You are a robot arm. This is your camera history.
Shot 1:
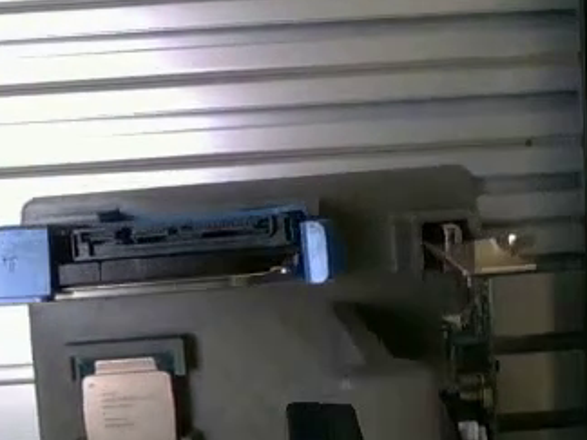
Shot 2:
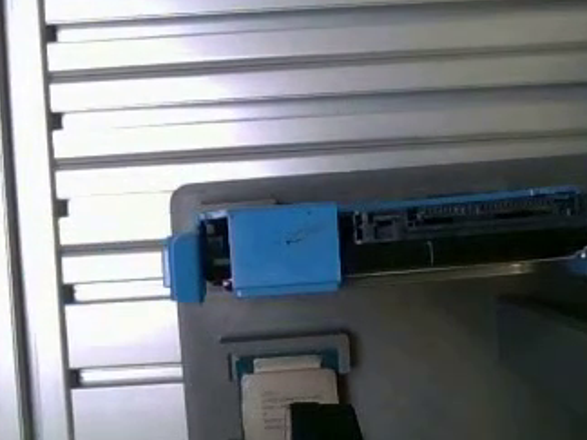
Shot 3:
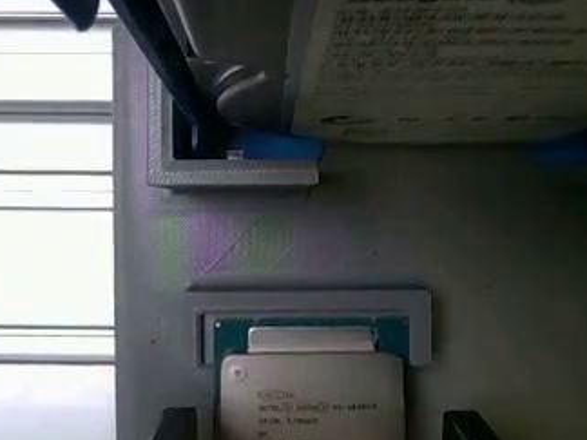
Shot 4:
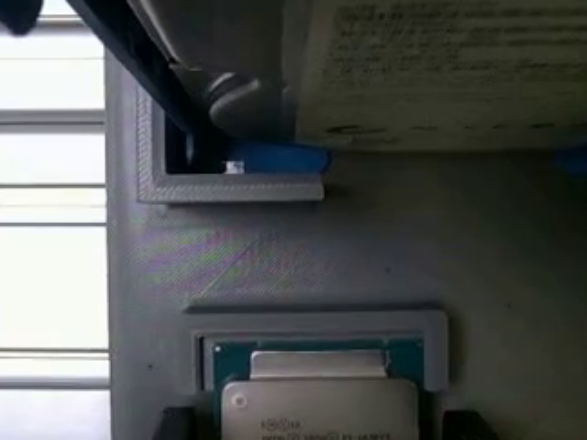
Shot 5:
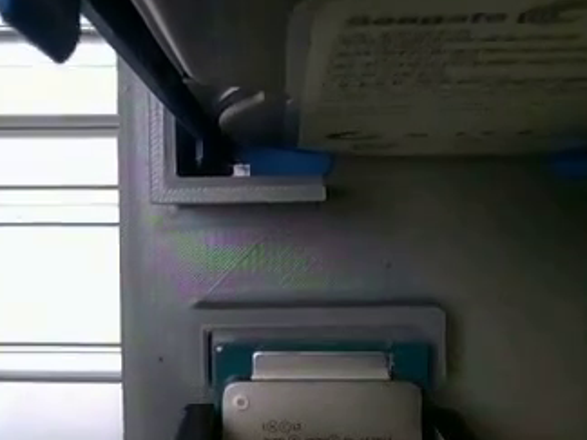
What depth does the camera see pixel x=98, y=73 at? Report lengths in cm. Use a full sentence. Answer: Measured from the camera, pixel x=98, y=73 is 17.3 centimeters away.
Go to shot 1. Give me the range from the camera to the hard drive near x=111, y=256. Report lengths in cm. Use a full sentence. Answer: The range from the camera to the hard drive near x=111, y=256 is 18.9 centimeters.
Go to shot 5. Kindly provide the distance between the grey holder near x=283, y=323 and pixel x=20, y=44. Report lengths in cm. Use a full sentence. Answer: The grey holder near x=283, y=323 and pixel x=20, y=44 are 9.5 centimeters apart.
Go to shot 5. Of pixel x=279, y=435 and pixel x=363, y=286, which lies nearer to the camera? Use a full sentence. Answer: Of pixel x=279, y=435 and pixel x=363, y=286, the one in front from the camera's view is pixel x=279, y=435.
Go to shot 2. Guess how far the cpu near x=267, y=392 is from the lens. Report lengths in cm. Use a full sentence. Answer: Along the camera's viewing axis, the cpu near x=267, y=392 is 30.6 centimeters out.
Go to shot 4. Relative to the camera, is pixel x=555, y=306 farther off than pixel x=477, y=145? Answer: yes
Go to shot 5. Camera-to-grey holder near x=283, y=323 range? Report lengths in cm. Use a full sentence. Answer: The camera sees the grey holder near x=283, y=323 at a depth of 16.0 centimeters.
